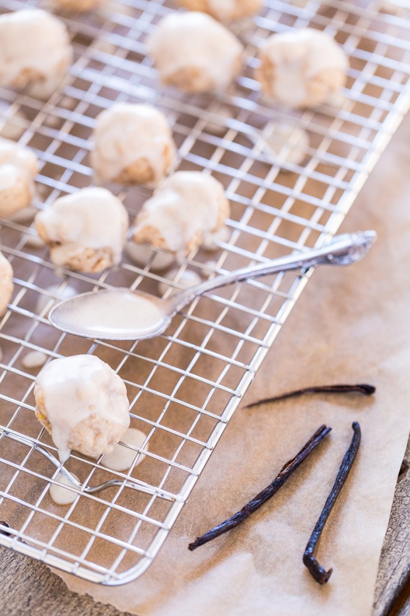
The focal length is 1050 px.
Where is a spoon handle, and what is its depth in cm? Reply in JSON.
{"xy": [295, 260], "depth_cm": 46.7}
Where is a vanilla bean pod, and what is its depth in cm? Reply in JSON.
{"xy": [329, 508], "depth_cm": 42.9}
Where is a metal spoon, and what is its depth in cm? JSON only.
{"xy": [159, 312], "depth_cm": 45.8}
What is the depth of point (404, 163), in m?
0.54
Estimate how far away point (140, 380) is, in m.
0.47
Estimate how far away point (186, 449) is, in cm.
44.9
